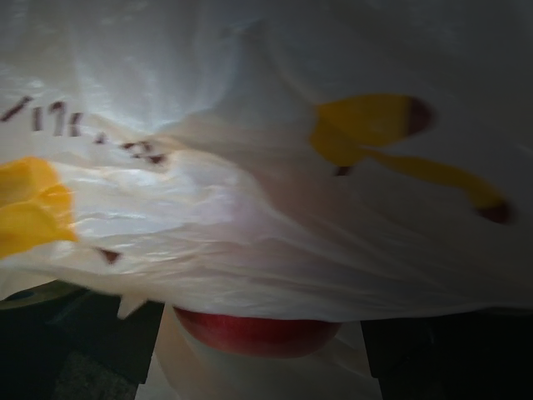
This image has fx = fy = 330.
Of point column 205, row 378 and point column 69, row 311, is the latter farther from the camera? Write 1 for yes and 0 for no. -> 0
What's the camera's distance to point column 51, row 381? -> 68 millimeters.
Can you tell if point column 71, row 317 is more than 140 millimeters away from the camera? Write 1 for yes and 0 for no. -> 0
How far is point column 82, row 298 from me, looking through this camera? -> 80 millimeters.
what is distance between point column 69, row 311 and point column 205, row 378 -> 149 millimeters.
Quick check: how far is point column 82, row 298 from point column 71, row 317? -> 8 millimeters.
